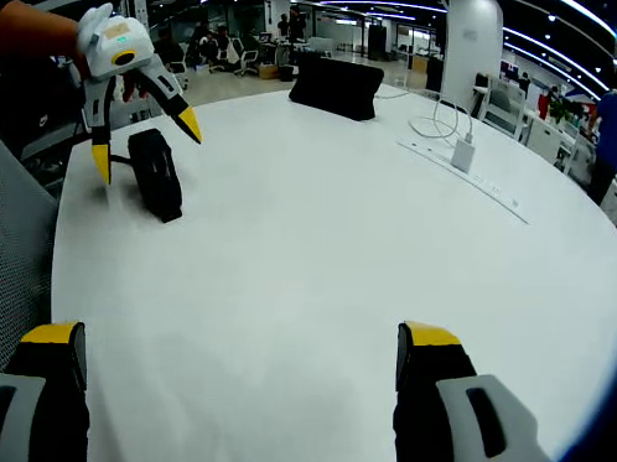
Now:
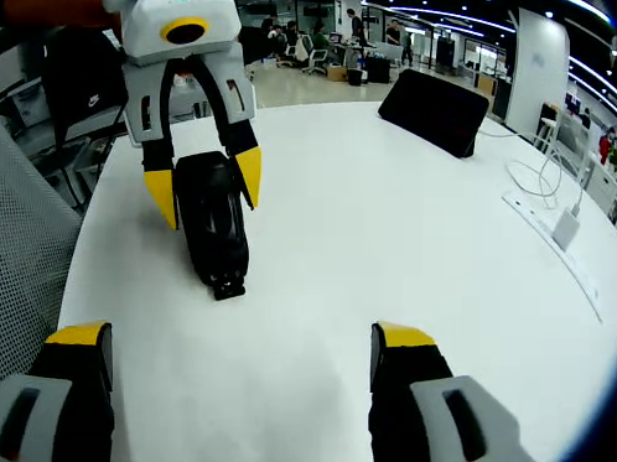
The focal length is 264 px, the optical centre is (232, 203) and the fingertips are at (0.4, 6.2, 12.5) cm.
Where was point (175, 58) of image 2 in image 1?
[120, 73]
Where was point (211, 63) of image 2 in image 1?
[144, 71]
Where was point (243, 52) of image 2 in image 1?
[162, 60]
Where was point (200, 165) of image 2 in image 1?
[144, 139]
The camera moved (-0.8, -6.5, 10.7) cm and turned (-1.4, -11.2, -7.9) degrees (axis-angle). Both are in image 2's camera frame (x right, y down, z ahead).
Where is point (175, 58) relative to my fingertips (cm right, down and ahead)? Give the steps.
In image 1: (120, 73)
Lens distortion: too large to triangulate
Depth by eye ≈ 16.7 cm
Right of the camera ≈ -4.2 cm
Down from the camera ≈ -10.5 cm
Offset = (right, down, depth) − fingertips = (-4.2, -10.5, 16.7) − (0.4, 6.2, 12.5) = (-4.6, -16.7, 4.2) cm
If I closed now, would that point be between the fingertips? no
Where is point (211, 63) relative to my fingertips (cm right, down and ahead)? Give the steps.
In image 1: (144, 71)
Lens distortion: too large to triangulate
Depth by eye ≈ 16.7 cm
Right of the camera ≈ -1.5 cm
Down from the camera ≈ -9.9 cm
Offset = (right, down, depth) − fingertips = (-1.5, -9.9, 16.7) − (0.4, 6.2, 12.5) = (-1.9, -16.1, 4.2) cm
If I closed now, would that point be between the fingertips? no
